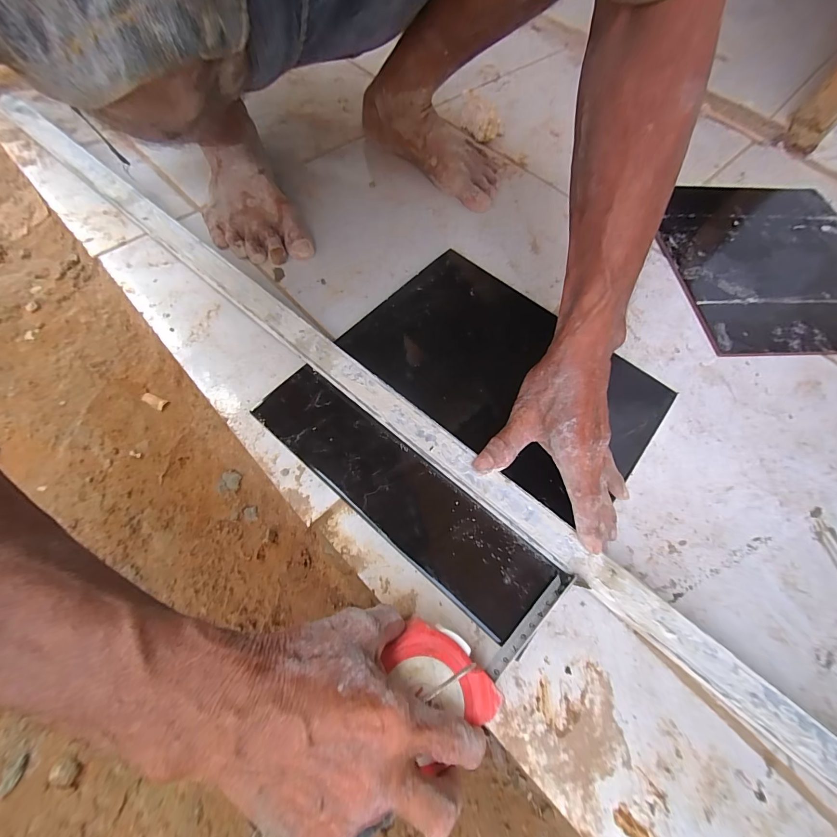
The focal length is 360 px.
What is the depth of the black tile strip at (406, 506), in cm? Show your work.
Edges: (284, 380), (530, 608)
Physical span ≈ 28.7 cm
Apparent span = sqrt((530 - 284)^2 + (608 - 380)^2) = 335 px
Distance from the camera = focal length * physical span / apparent span = 360 * 28.7 / 335 = 30.8 cm
